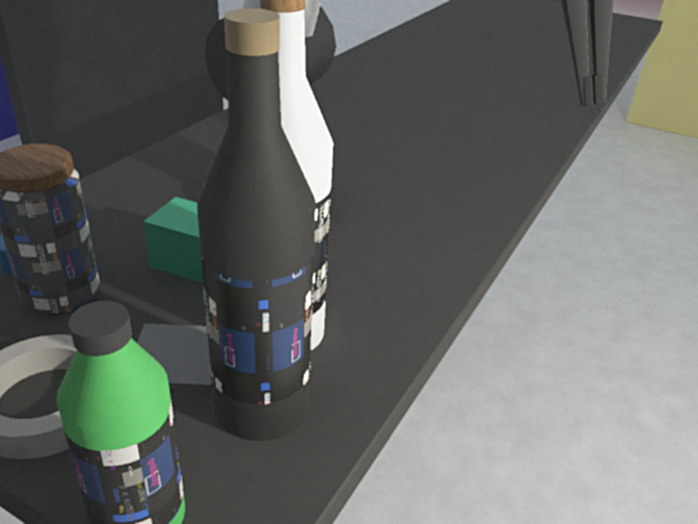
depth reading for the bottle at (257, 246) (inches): 15.6
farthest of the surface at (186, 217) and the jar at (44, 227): surface at (186, 217)
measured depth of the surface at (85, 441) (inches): 13.9
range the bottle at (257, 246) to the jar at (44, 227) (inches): 9.8
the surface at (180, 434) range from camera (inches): 19.5
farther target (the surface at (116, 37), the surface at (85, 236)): surface at (116, 37)
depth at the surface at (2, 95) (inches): 89.7
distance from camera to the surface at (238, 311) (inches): 16.7
